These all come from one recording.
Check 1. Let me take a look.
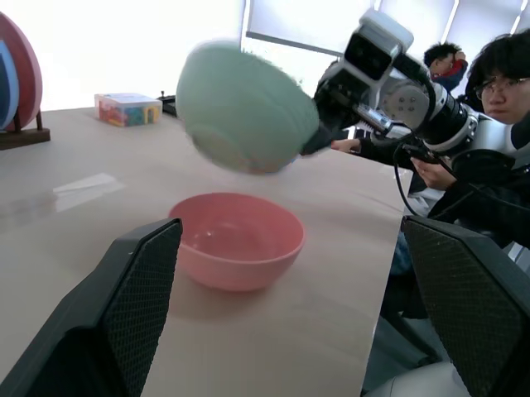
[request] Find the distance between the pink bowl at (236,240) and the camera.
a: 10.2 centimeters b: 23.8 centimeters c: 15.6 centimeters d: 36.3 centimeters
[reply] d
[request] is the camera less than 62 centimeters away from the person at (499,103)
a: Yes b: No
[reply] b
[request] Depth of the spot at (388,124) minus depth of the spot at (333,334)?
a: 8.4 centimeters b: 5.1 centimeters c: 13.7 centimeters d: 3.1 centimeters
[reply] b
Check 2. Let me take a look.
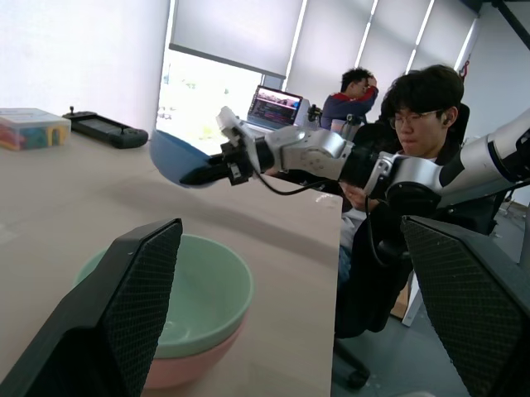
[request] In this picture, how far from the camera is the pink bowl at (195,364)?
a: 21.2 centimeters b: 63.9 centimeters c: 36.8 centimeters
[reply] a
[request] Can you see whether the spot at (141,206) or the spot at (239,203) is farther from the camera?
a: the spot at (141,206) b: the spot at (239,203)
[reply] b
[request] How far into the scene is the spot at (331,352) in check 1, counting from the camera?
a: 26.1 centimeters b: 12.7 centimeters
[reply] a
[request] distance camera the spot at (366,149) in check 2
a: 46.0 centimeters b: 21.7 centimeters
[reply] a
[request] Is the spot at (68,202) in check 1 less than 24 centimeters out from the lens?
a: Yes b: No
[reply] b
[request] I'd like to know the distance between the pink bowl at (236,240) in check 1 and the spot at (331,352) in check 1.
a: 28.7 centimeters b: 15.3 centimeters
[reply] b
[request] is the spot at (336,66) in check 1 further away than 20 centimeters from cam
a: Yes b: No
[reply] a
